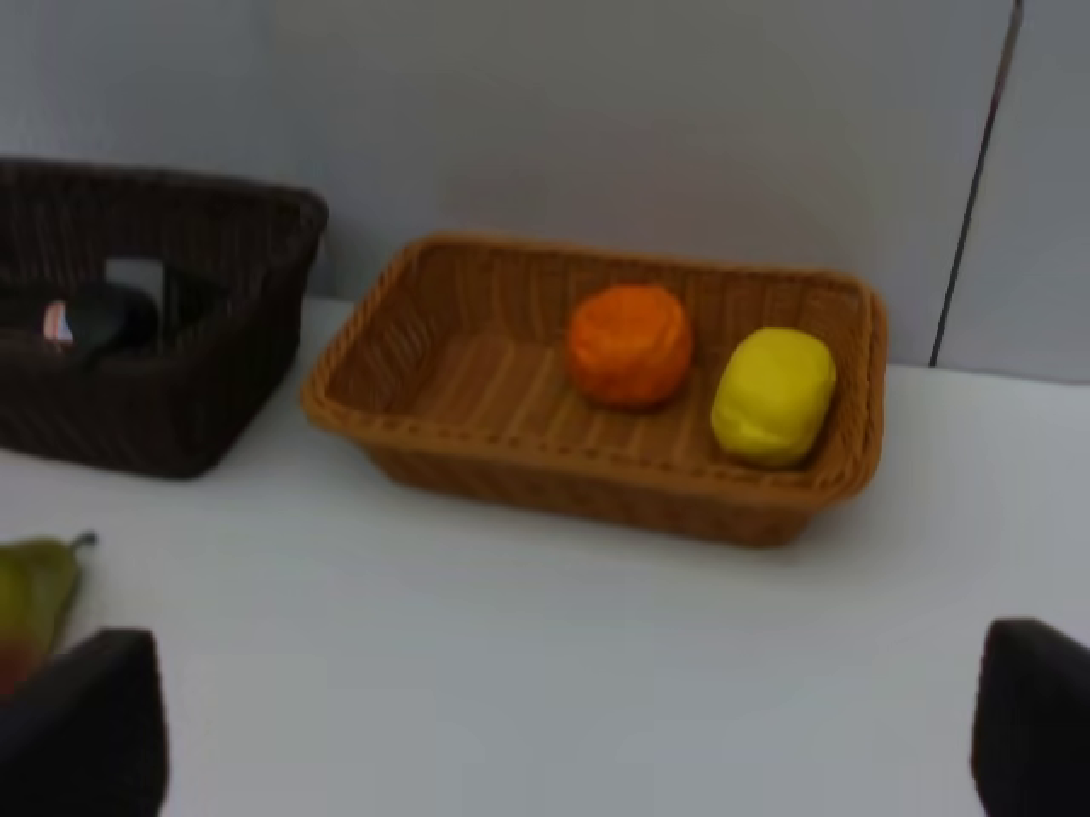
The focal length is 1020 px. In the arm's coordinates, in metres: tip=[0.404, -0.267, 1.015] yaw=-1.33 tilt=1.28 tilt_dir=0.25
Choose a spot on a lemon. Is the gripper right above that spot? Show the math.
Lemon: pixel (777, 383)
Spot straight below the gripper: below the picture
Error right in the picture ≈ 0.113 m
Error up in the picture ≈ 0.347 m
Picture right, in the arm's axes = (cos(yaw), sin(yaw)) = (cos(-1.33), sin(-1.33)) = (0.238, -0.971)
Picture up, in the arm's axes = (-sin(yaw), cos(yaw)) = (0.971, 0.238)
Move = error right * picture right + error up * picture up = 0.113 * (0.238, -0.971) + 0.347 * (0.971, 0.238) = (0.364, -0.027) m
New position = tip + move = (0.404, -0.267) + (0.364, -0.027) = (0.768, -0.294) m
Length of the move = sqrt(0.364^2 + (-0.027)^2) = 0.365 m
Lined up (within 0.02 m)? 0.365 >= 0.02, so no
